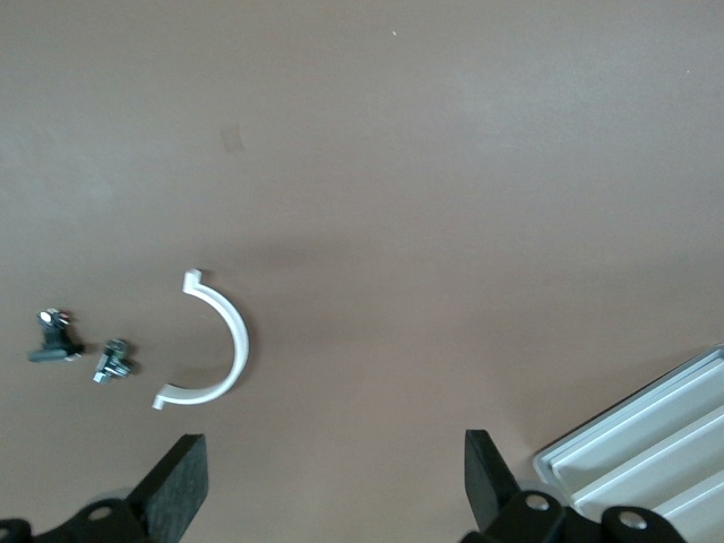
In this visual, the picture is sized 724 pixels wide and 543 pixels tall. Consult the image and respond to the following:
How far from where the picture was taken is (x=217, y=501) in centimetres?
62.5

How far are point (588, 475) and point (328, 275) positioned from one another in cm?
41.1

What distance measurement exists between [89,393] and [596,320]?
673 millimetres

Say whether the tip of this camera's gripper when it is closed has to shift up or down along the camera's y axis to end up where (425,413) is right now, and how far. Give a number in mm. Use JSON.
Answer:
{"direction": "down", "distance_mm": 120}

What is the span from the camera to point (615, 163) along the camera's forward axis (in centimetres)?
49.8

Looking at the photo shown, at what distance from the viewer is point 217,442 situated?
602 mm

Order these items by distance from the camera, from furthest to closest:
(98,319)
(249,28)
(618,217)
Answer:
(98,319), (618,217), (249,28)

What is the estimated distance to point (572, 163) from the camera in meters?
0.500

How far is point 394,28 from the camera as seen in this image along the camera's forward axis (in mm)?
474

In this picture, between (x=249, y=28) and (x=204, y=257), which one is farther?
(x=204, y=257)

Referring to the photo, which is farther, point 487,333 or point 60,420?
point 60,420

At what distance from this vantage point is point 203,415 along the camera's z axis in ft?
1.946

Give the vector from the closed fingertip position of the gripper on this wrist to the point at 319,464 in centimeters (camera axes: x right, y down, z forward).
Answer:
(-5.3, 19.8, 44.1)

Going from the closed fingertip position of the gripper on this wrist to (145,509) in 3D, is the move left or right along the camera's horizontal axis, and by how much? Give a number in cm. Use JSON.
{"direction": "left", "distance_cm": 4.7}

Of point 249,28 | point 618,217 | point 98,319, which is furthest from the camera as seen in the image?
point 98,319

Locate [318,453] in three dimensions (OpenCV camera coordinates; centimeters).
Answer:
(-6.5, 24.3, 60.0)

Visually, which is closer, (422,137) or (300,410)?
(422,137)

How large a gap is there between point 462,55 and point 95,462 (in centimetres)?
71.7

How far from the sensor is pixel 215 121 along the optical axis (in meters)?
0.503

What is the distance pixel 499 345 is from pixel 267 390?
30.8cm

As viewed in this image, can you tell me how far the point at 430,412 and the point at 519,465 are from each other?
0.147 meters

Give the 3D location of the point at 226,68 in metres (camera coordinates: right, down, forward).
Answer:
(-0.156, -0.234, 0.489)

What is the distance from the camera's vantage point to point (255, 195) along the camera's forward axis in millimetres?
521

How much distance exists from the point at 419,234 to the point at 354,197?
8.9cm

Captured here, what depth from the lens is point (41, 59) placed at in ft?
1.622

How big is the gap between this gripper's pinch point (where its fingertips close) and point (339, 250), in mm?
381

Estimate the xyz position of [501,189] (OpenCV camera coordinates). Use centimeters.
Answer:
(15.9, -10.1, 51.0)
